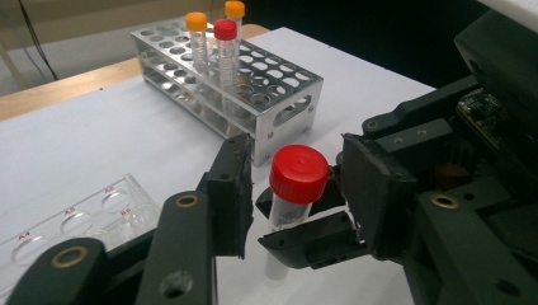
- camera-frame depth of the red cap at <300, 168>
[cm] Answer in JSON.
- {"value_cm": 9.6}
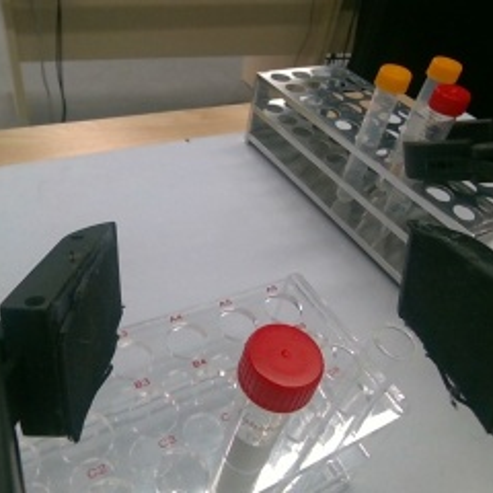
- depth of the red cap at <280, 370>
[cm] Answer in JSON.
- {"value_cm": 10.9}
